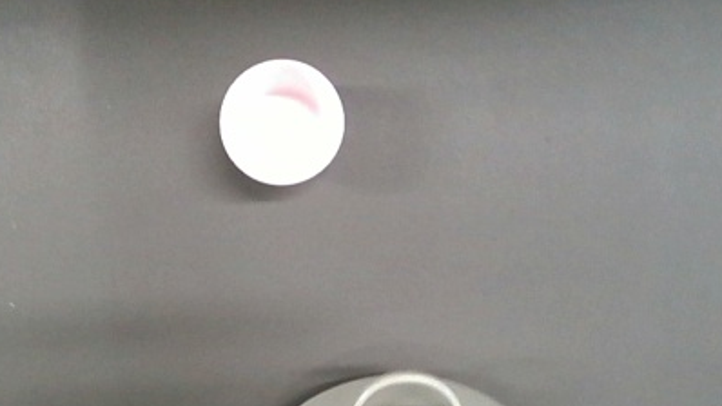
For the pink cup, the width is 0.081 metres.
